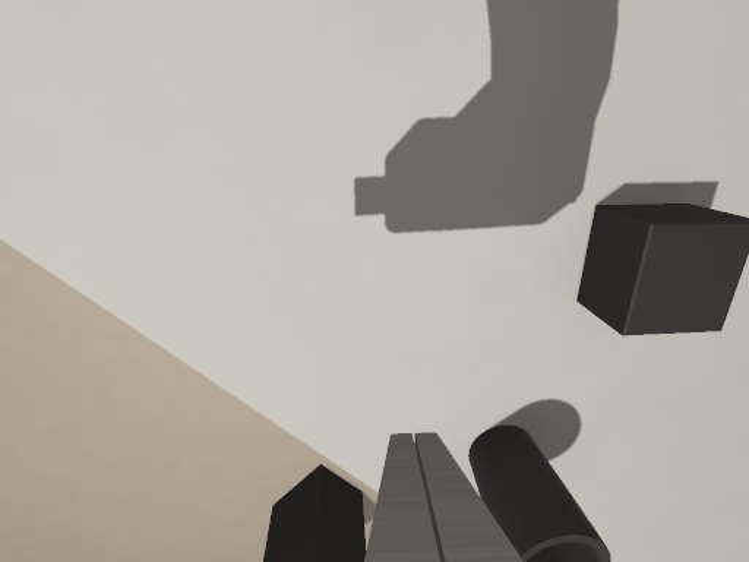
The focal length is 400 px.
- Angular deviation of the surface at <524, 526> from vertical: 2 degrees
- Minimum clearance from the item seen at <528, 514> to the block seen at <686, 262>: 3.6 inches
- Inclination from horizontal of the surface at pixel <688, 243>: 0 degrees
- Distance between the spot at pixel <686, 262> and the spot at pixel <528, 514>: 5.8 inches
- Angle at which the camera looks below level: 68 degrees
